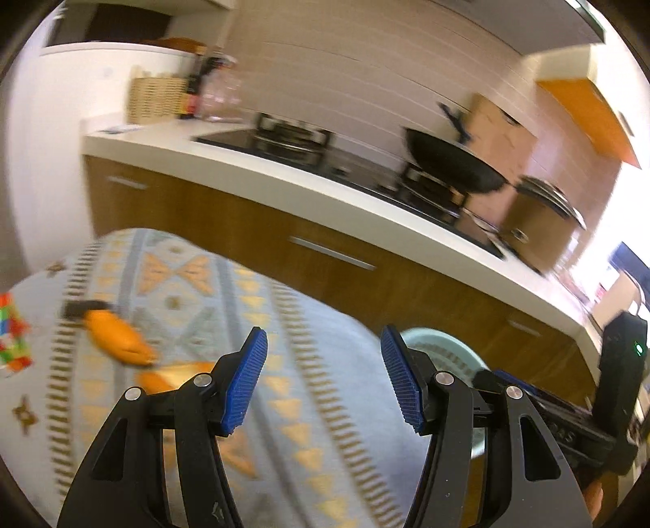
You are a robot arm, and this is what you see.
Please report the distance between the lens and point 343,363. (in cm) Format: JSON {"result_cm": 27.5}
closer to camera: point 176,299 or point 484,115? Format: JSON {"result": "point 176,299"}
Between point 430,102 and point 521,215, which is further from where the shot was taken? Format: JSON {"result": "point 430,102"}
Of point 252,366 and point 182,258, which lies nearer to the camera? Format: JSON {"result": "point 252,366"}
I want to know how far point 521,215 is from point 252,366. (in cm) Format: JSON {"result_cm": 77.3}
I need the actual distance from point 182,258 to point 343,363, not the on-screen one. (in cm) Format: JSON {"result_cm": 25.0}
